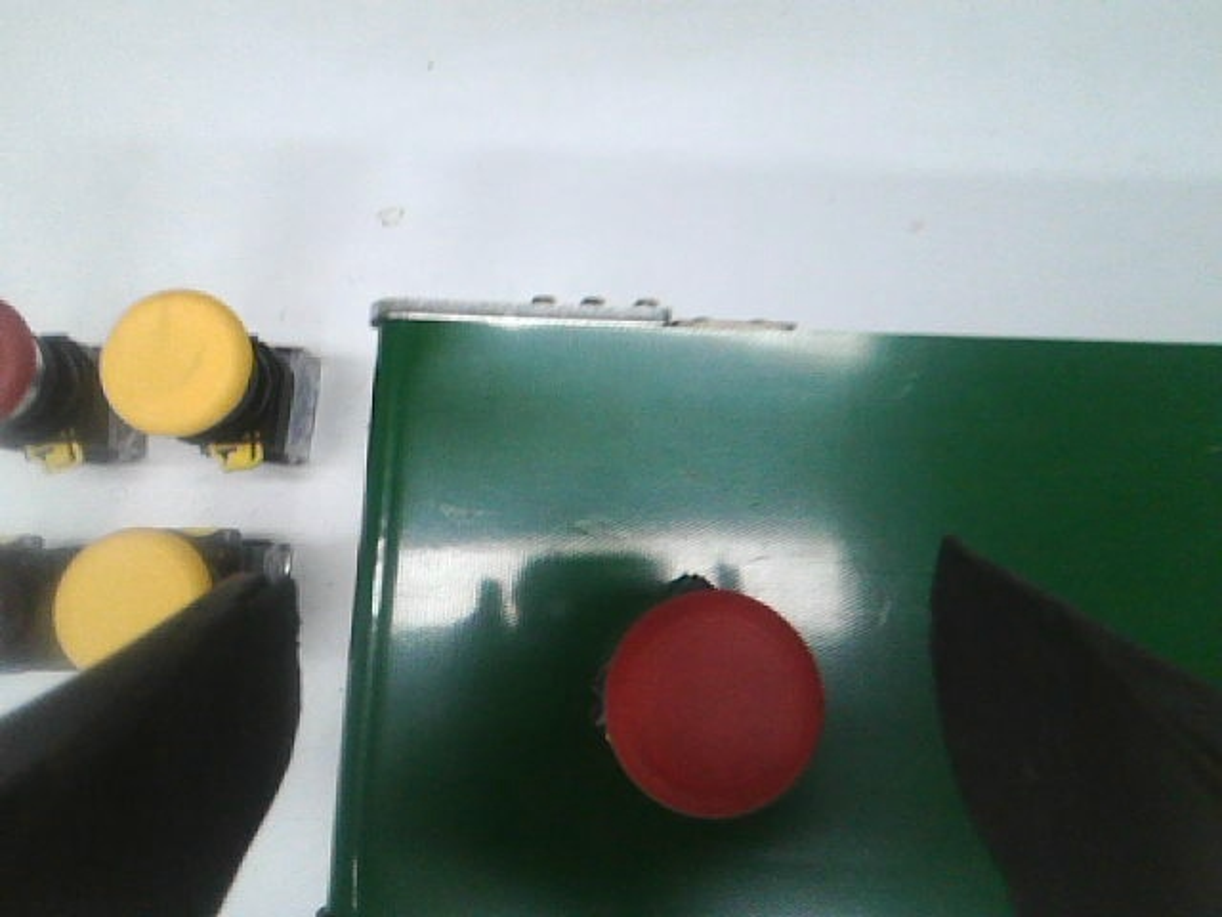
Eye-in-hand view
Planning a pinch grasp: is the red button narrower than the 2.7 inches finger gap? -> Yes.
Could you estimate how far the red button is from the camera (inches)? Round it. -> 6 inches.
